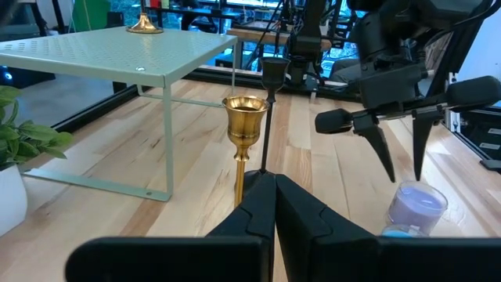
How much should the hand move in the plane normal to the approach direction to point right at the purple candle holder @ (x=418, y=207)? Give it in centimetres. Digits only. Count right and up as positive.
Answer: (19, -12)
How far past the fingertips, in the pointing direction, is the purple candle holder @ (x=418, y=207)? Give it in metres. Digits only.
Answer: 0.16
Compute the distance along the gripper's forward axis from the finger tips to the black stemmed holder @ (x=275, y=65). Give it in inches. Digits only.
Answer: 7
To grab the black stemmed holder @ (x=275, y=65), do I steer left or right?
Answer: right
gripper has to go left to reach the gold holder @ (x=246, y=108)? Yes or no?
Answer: yes
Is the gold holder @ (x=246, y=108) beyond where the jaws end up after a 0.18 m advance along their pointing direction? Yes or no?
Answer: no
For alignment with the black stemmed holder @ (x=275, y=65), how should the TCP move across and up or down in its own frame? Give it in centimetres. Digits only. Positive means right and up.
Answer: (1, 4)
